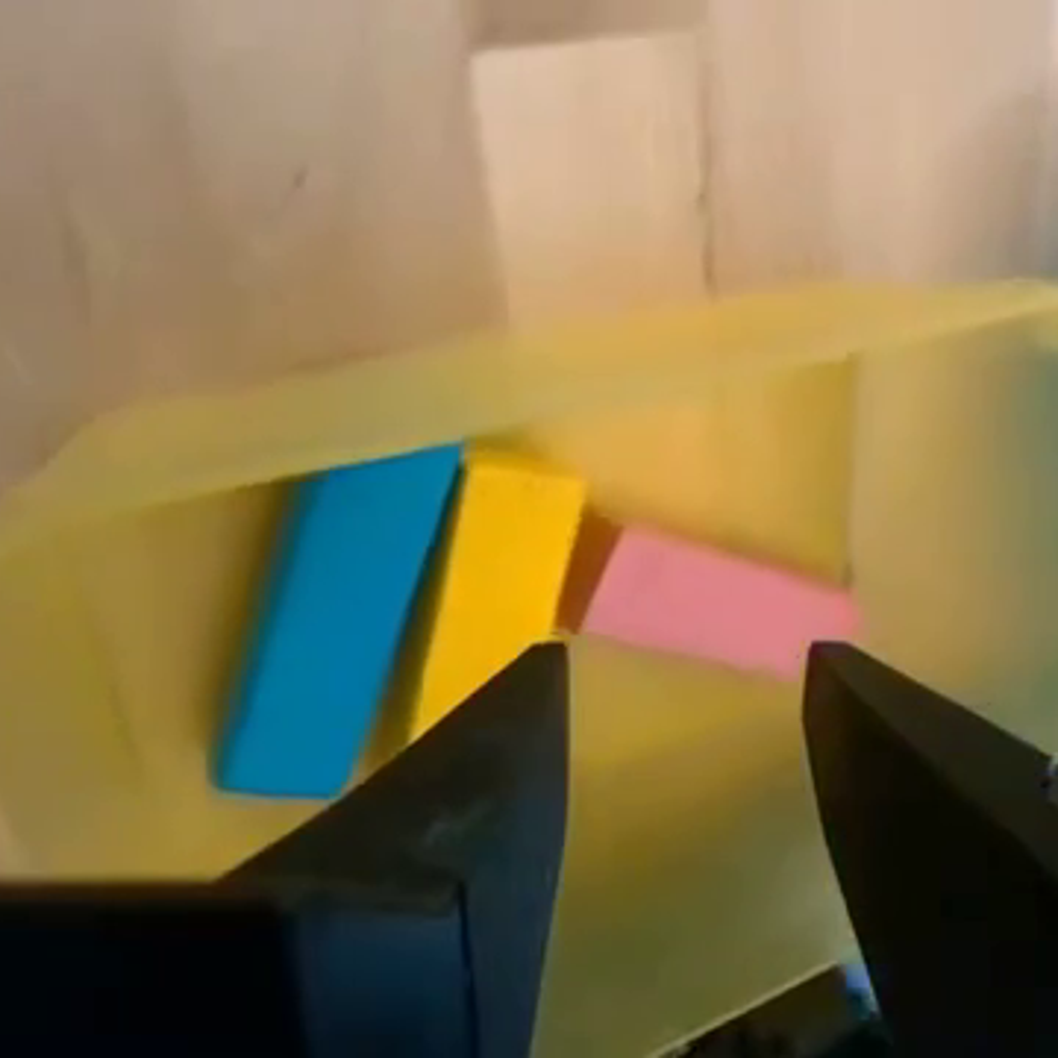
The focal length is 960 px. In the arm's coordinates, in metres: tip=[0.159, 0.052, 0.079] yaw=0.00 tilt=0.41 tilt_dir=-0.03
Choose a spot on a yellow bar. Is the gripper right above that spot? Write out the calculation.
Yellow bar: at (489, 615)
Spot straight below the gripper: (499, 491)
Gap right in the image ~ -0.003 m
Gap up in the image ~ -0.024 m
Image right, in the arm's axes = (cos(yaw), sin(yaw)) = (cos(0.00), sin(0.00)) = (1.000, 0.000)
Image up, in the arm's axes = (-sin(yaw), cos(yaw)) = (0.000, 1.000)
Move = gap right * image right + gap up * image up = -0.003 * (1.000, 0.000) + (-0.024) * (0.000, 1.000) = (-0.003, -0.024) m
New position = tip + move = (0.159, 0.052) + (-0.003, -0.024) = (0.156, 0.028) m
Distance to move = sqrt((-0.003)**2 + (-0.024)**2) = 0.024 m
Lined up (within 0.02 m)? 0.024 >= 0.02, so no
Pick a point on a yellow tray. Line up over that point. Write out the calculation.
Yellow tray: at (877, 430)
Spot straight below the gripper: (499, 491)
Gap right in the image ~ 0.104 m
Gap up in the image ~ -0.006 m, ignoring height (the point only appears above the landing spot because of the viewpoint)
Image right, in the arm's axes = (cos(yaw), sin(yaw)) = (cos(0.00), sin(0.00)) = (1.000, 0.000)
Image up, in the arm's axes = (-sin(yaw), cos(yaw)) = (0.000, 1.000)
Move = gap right * image right + gap up * image up = 0.104 * (1.000, 0.000) + (-0.006) * (0.000, 1.000) = (0.104, -0.006) m
New position = tip + move = (0.159, 0.052) + (0.104, -0.006) = (0.263, 0.046) m
Distance to move = sqrt(0.104**2 + (-0.006)**2) = 0.104 m
Lined up to begin with (within 0.02 m)? 0.104 >= 0.02, so no
